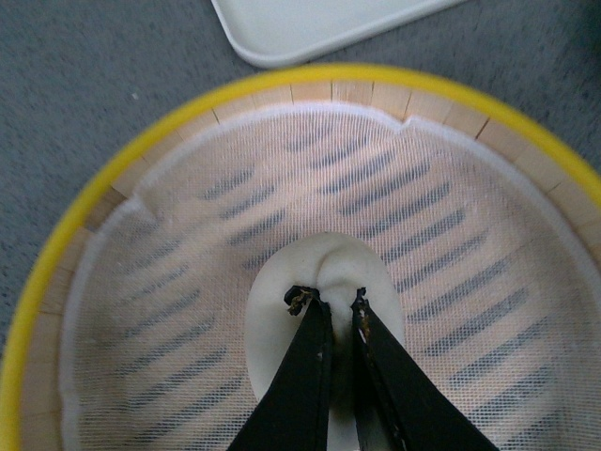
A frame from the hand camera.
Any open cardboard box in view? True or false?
false
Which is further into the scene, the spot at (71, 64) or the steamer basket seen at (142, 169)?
the spot at (71, 64)
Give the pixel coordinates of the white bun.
(324, 267)
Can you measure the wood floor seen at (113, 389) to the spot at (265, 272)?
This photo doesn't show any wood floor.
